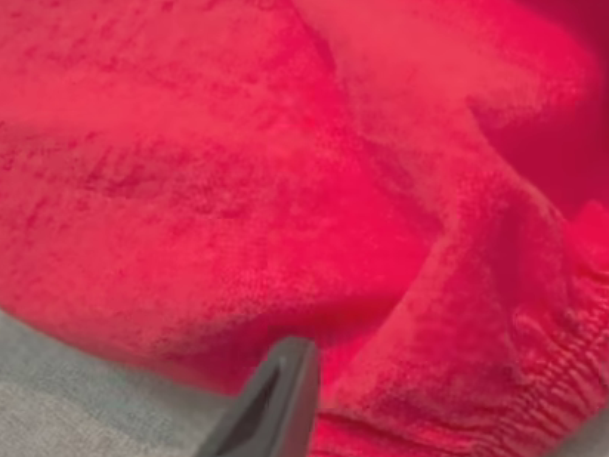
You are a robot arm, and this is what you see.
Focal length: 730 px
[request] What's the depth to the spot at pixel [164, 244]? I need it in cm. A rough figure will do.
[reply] 16 centimeters
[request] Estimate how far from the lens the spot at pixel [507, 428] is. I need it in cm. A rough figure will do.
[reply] 13 centimeters
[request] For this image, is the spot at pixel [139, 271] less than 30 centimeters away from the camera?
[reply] yes
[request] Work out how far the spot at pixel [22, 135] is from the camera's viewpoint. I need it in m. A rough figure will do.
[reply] 0.17 meters
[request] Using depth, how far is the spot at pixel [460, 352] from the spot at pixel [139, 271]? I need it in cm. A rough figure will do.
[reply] 7 centimeters
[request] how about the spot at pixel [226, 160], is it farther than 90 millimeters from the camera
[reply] yes
